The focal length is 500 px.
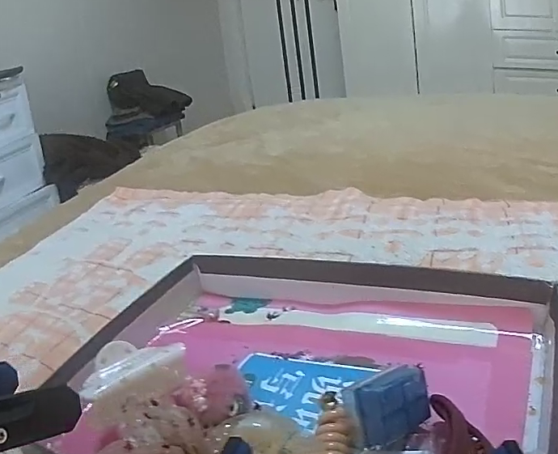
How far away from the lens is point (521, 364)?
0.28 metres

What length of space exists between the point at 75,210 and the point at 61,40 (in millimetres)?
1677

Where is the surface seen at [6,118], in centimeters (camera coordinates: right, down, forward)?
(-94.4, -41.1, 150.9)

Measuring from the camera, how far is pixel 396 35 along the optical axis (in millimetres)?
2475

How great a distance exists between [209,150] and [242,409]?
886mm

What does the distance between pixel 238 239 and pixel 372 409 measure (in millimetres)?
340

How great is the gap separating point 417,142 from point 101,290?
637mm

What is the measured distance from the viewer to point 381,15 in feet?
8.09

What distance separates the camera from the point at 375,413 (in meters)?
0.23

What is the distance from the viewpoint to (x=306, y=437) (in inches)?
8.86

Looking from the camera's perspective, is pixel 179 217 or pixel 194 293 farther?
pixel 179 217

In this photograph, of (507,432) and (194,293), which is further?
(194,293)

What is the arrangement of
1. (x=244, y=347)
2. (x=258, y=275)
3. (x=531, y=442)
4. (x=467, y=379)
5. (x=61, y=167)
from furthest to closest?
(x=61, y=167) > (x=258, y=275) > (x=244, y=347) > (x=467, y=379) > (x=531, y=442)

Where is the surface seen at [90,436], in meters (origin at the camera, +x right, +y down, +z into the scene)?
(-0.131, 0.130, 0.292)

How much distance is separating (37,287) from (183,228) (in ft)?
0.64

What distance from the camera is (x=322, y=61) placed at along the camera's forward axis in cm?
319.7

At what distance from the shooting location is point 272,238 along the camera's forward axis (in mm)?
533

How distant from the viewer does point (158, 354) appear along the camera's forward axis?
29.4 centimetres

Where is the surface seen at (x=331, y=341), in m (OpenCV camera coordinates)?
(0.036, 0.080, 0.343)

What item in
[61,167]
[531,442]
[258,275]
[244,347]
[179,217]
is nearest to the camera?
[531,442]

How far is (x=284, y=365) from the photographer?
32.3 cm

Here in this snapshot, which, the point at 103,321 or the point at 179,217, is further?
the point at 179,217

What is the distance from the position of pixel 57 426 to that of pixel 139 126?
2286 millimetres
